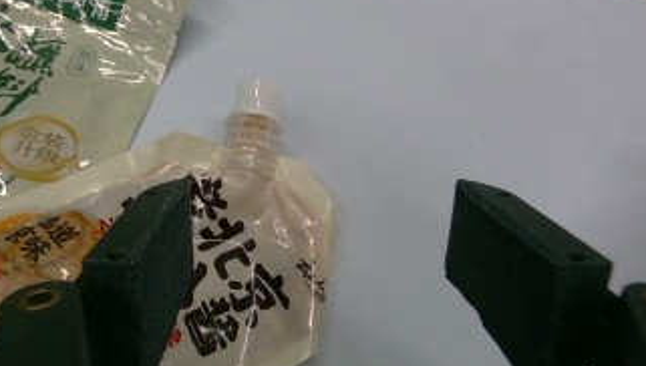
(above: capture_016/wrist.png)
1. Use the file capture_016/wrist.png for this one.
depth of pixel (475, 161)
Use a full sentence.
From where the picture was taken, pixel (475, 161) is about 0.203 metres away.
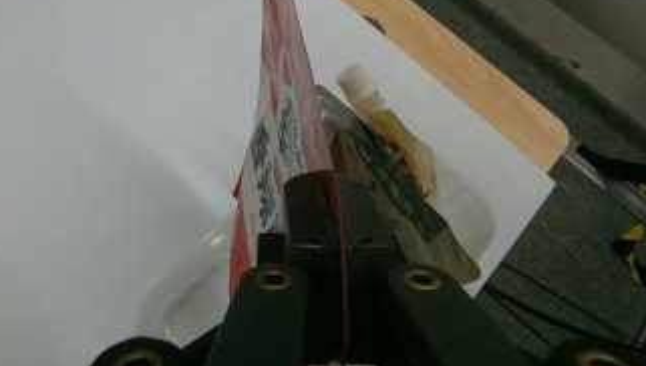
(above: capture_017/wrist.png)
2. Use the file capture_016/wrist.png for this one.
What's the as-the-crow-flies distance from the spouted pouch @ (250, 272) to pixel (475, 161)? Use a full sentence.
In the real scene, the spouted pouch @ (250, 272) and pixel (475, 161) are separated by 0.115 metres, point to point.
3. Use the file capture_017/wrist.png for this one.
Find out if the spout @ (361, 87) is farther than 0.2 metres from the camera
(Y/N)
Y
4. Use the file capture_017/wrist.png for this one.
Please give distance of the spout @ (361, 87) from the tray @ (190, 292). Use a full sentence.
The tray @ (190, 292) lies at a distance from the spout @ (361, 87) of about 0.206 metres.
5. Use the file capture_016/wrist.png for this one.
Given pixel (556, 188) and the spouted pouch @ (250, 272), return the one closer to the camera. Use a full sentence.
Between the spouted pouch @ (250, 272) and pixel (556, 188), the nearer to the camera turns out to be the spouted pouch @ (250, 272).
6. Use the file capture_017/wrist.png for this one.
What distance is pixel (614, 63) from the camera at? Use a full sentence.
Measured from the camera, pixel (614, 63) is 1.453 metres away.
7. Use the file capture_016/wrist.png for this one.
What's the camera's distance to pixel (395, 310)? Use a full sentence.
The distance from the camera to pixel (395, 310) comes out to 0.155 metres.
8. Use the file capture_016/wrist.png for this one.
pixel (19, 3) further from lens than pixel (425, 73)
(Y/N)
N
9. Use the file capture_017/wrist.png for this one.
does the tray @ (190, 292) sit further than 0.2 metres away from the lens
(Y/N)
Y
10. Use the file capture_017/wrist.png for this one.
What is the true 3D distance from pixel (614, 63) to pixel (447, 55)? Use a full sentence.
From pixel (614, 63) to pixel (447, 55) it is 1.234 metres.
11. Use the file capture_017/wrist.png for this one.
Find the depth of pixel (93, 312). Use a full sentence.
The estimated depth of pixel (93, 312) from the camera is 0.314 metres.
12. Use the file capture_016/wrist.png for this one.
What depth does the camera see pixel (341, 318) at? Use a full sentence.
Measured from the camera, pixel (341, 318) is 0.150 metres away.
